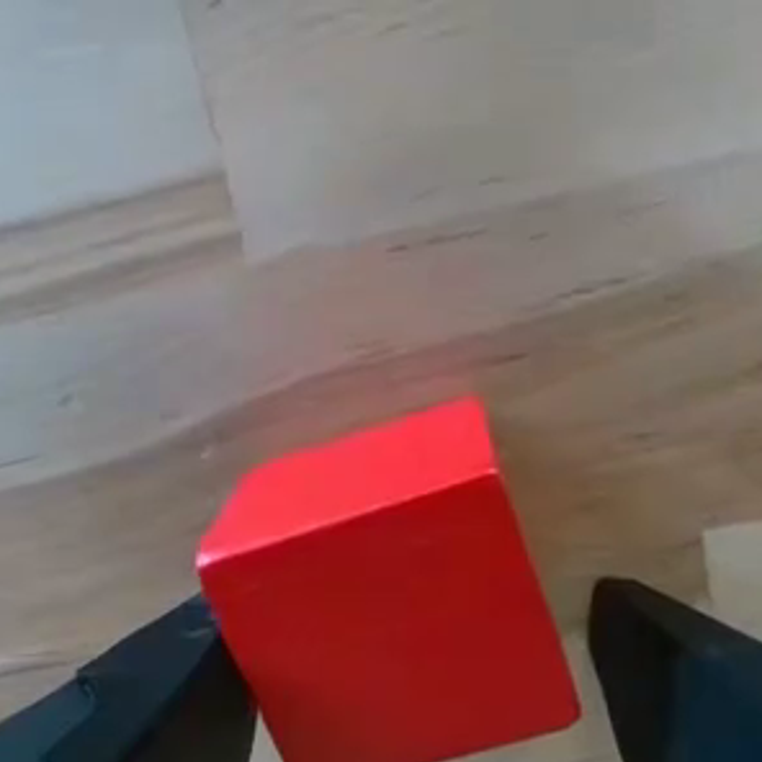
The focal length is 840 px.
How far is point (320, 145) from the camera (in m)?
0.091
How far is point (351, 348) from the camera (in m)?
0.098
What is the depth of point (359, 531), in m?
0.079
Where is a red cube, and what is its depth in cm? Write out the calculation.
Position in the image: (390, 593)
Edges: (233, 654), (529, 557)
Size in the image = √((529 - 233)² + (654 - 557)²) = 311 px
True size ≈ 3.1 cm
Distance = focal length × true size / size in the image = 840 × 3.1 / 311 = 8.4 cm
